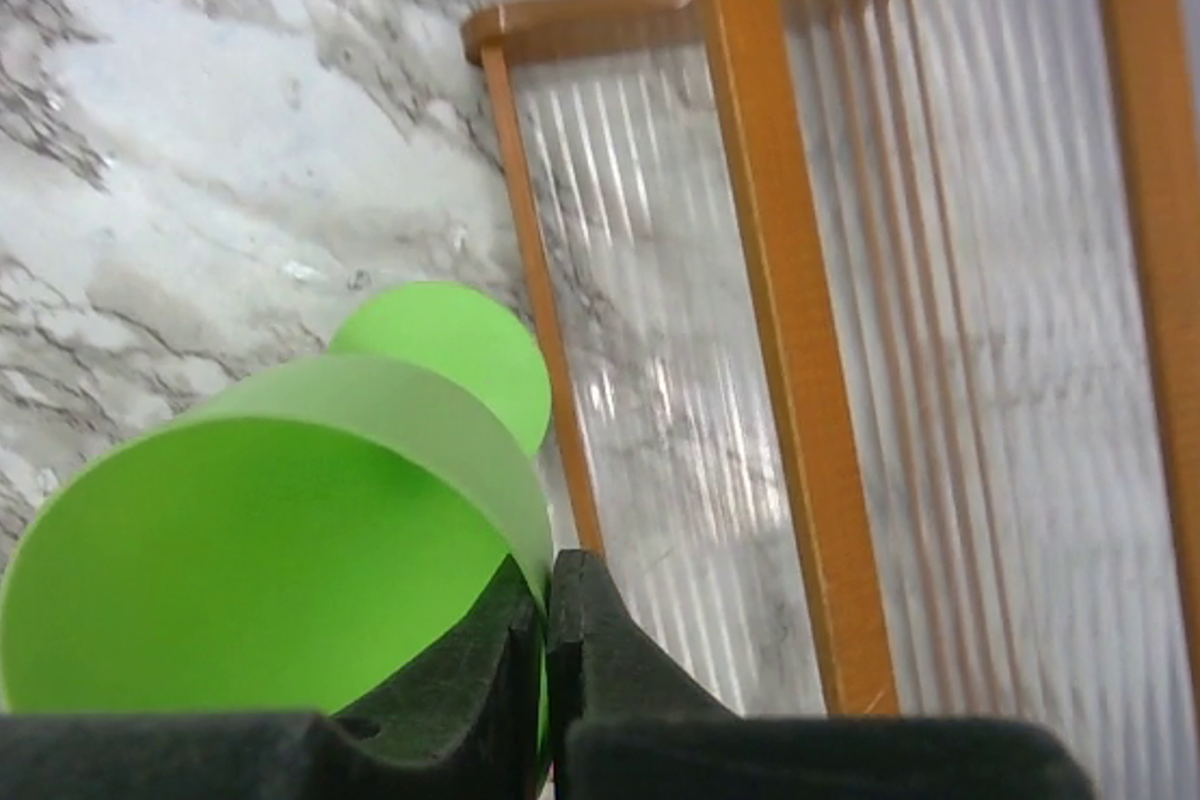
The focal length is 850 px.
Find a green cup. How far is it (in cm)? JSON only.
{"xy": [273, 550], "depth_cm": 16.8}
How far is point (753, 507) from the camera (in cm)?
39.5
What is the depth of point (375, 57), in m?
0.350
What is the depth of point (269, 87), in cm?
34.2
